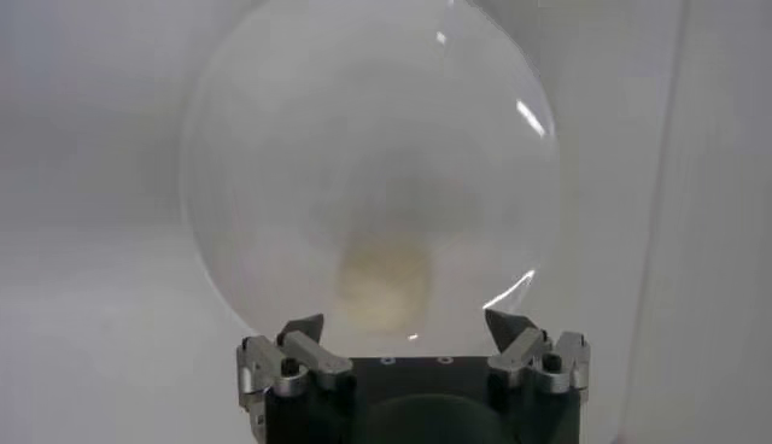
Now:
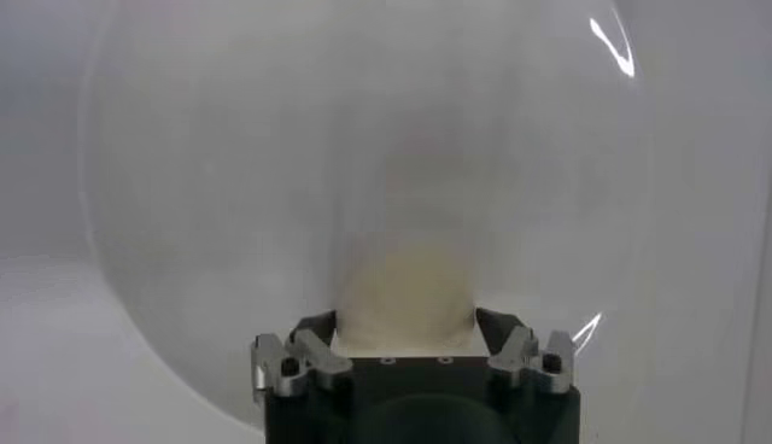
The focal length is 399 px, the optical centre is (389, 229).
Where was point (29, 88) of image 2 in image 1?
[145, 111]
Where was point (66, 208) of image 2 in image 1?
[159, 192]
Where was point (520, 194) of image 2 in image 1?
[469, 206]
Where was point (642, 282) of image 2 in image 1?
[554, 277]
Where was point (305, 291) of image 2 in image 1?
[315, 262]
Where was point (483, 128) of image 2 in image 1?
[445, 158]
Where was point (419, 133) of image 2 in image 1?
[400, 159]
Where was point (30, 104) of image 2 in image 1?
[144, 121]
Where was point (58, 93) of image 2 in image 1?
[162, 115]
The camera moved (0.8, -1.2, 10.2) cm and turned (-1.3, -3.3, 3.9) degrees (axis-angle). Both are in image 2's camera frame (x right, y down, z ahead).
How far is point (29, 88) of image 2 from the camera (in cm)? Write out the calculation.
Same point in image 1: (145, 111)
Lens distortion: small
Without the rotation = (145, 111) rotated by (1.3, 3.3, -3.9) degrees = (167, 121)
Shift in x = 167 − 29 = 138 px
Pixels from centre = 167 − 389 = -222 px
Depth = (focal length × move right − pixels from centre × move ahead) / shift = (399 × 0.8 − (-222) × 10.2) / 138 = (319.2 − (-2264.4)) / 138 = 2583.6 / 138 = 18.7 cm
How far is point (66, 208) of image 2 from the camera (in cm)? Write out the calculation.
Same point in image 1: (159, 192)
Lens distortion: small
Without the rotation = (159, 192) rotated by (1.3, 3.3, -3.9) degrees = (186, 199)
Shift in x = 186 − 66 = 120 px
Pixels from centre = 186 − 389 = -203 px
Depth = (focal length × move right − pixels from centre × move ahead) / shift = (399 × 0.8 − (-203) × 10.2) / 120 = (319.2 − (-2070.6)) / 120 = 2389.8 / 120 = 19.9 cm
